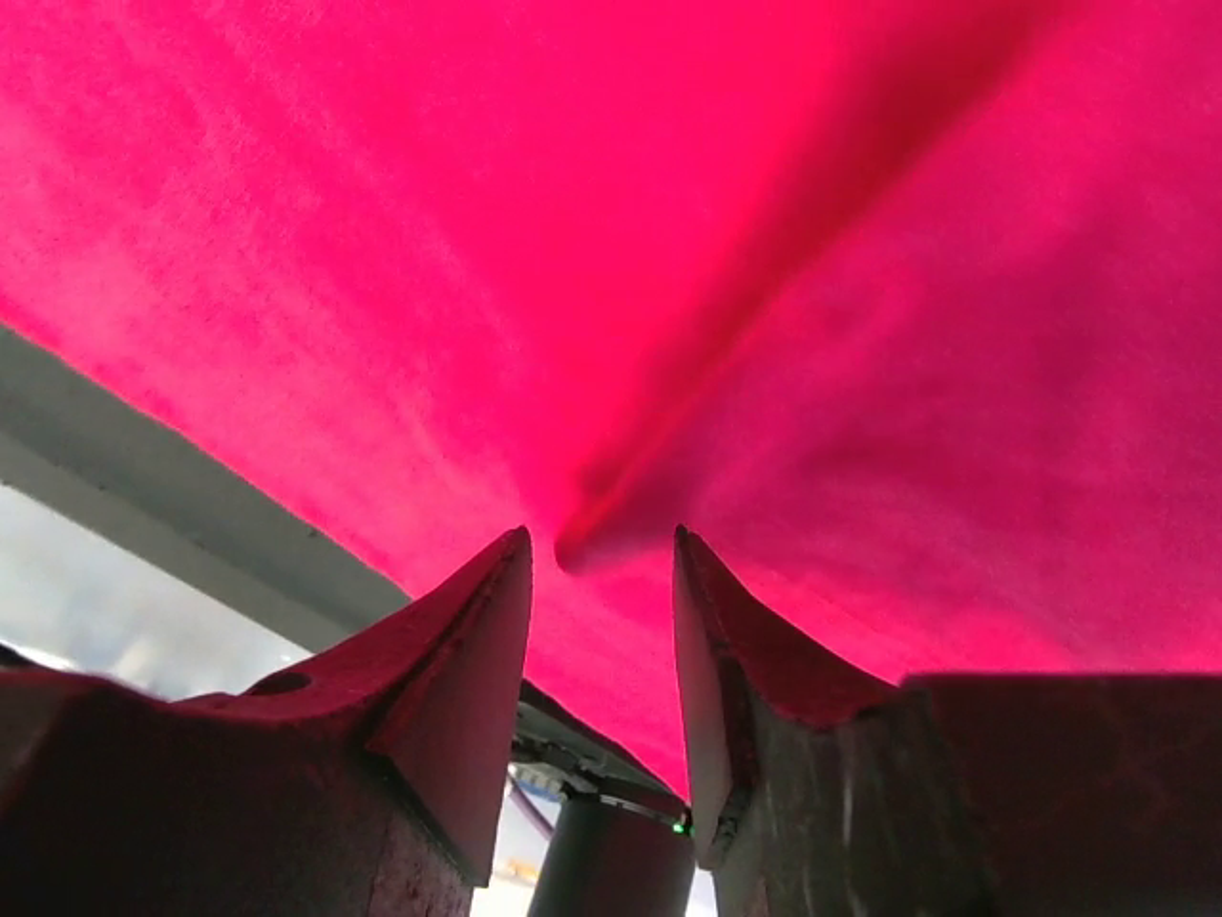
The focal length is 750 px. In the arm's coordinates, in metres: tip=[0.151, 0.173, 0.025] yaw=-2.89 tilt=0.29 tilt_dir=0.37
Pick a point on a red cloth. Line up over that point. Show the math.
Red cloth: pixel (837, 285)
Spot straight below the gripper: (618, 497)
Offset right in the image ≈ 0.032 m
Offset up in the image ≈ 0.062 m
Image right, in the arm's axes = (cos(yaw), sin(yaw)) = (cos(-2.89), sin(-2.89)) = (-0.969, -0.249)
Image up, in the arm's axes = (-sin(yaw), cos(yaw)) = (0.249, -0.969)
Move = offset right · image right + offset up · image up = 0.032 · (-0.969, -0.249) + 0.062 · (0.249, -0.969) = (-0.016, -0.068) m
New position = tip + move = (0.151, 0.173) + (-0.016, -0.068) = (0.135, 0.105) m
Distance to move = √((-0.016)² + (-0.068)²) = 0.070 m
Already lined up (within 0.02 m)? 0.070 ≥ 0.02, so no
